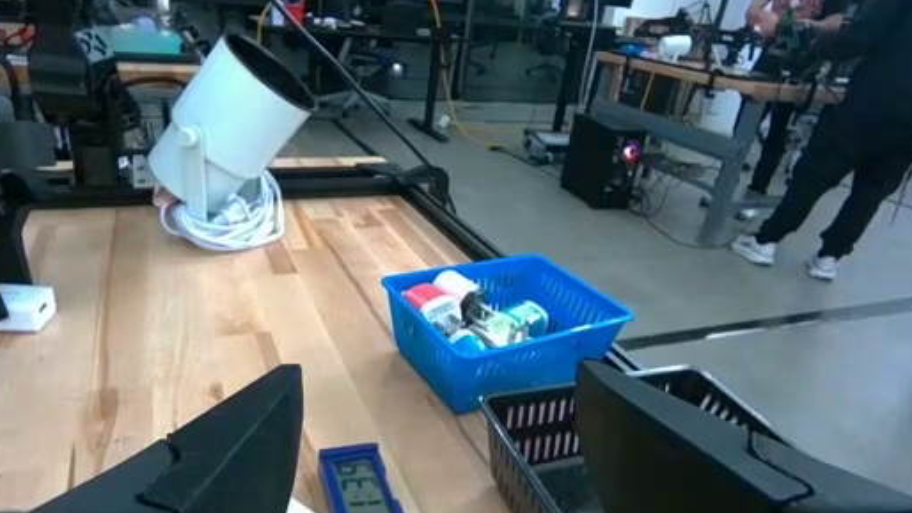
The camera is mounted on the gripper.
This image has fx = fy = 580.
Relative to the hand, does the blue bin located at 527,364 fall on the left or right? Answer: right
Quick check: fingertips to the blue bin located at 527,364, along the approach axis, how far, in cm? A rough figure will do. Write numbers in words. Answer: twenty-five centimetres
